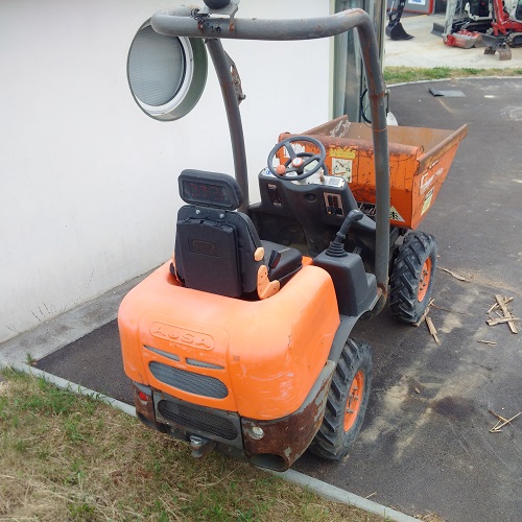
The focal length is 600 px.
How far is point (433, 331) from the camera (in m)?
4.478
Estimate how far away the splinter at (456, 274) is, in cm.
523.7
